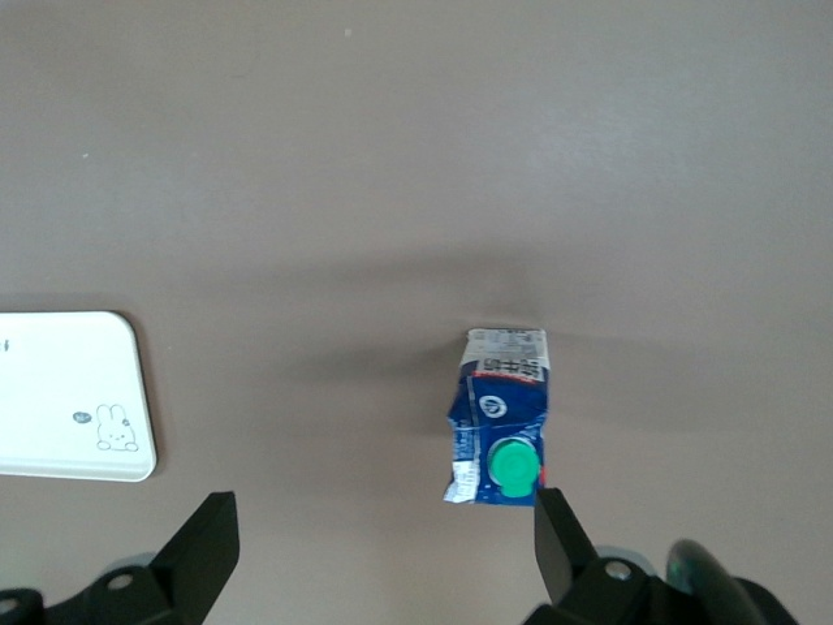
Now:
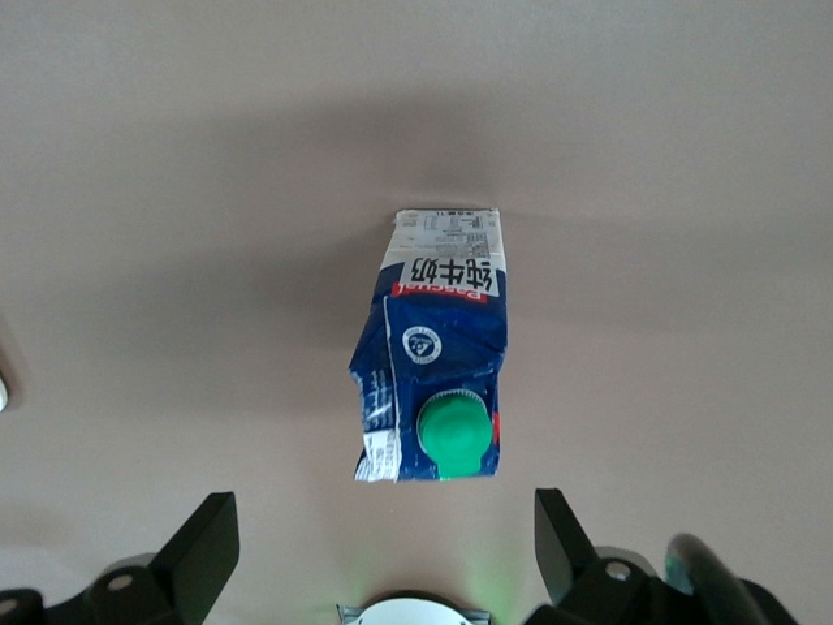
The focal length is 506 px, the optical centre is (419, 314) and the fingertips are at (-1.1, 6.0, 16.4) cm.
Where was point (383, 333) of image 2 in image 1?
[467, 398]
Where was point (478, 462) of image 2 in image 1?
[529, 487]
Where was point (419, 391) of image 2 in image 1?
[491, 434]
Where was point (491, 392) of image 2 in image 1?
[538, 439]
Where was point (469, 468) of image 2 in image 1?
[523, 490]
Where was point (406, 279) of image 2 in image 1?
[481, 369]
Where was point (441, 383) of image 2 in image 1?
[505, 428]
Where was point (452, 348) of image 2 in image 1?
[512, 409]
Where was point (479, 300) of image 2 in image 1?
[530, 382]
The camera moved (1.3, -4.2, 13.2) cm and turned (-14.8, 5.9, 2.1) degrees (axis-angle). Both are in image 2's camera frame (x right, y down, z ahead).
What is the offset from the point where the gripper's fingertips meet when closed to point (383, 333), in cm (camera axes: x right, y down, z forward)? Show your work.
In image 1: (467, 398)
Lens distortion: small
Without the rotation = (467, 398) rotated by (14.8, -5.9, -2.1) degrees = (415, 265)
Shift in y = 265 - 333 = -68 px
Pixels from centre = 265 - 314 = -49 px
Depth = (focal length * move down - pixels from centre * move ahead) / shift = (506 * (-4.2) - (-49) * 13.2) / (-68) = (-2125.2 - (-646.8)) / (-68) = -1478.4 / (-68) = 21.7 cm
Right of the camera = (x - centre x) * depth / focal length = (383 - 419) * 21.7 / 506 = -1.5 cm
Down from the camera = (y - centre y) * depth / focal length = (333 - 314) * 21.7 / 506 = 0.8 cm
From the fingertips = (right, down, depth) - fingertips = (-1.5, 0.8, 21.7) - (-1.1, 6.0, 16.4) = (-0.4, -5.2, 5.3) cm
Between the fingers? no
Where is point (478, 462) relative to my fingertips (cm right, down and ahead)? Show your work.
In image 1: (529, 487)
Lens distortion: small
Without the rotation = (529, 487) rotated by (14.8, -5.9, -2.1) degrees = (475, 345)
Shift in y = 345 - 462 = -117 px
Pixels from centre = 345 - 314 = 31 px
Depth = (focal length * move down - pixels from centre * move ahead) / shift = (506 * (-4.2) - 31 * 13.2) / (-117) = (-2125.2 - 409.2) / (-117) = -2534.4 / (-117) = 21.7 cm
Right of the camera = (x - centre x) * depth / focal length = (478 - 419) * 21.7 / 506 = 2.5 cm
Down from the camera = (y - centre y) * depth / focal length = (462 - 314) * 21.7 / 506 = 6.3 cm
From the fingertips = (right, down, depth) - fingertips = (2.5, 6.3, 21.7) - (-1.1, 6.0, 16.4) = (3.6, 0.3, 5.3) cm
Between the fingers? no
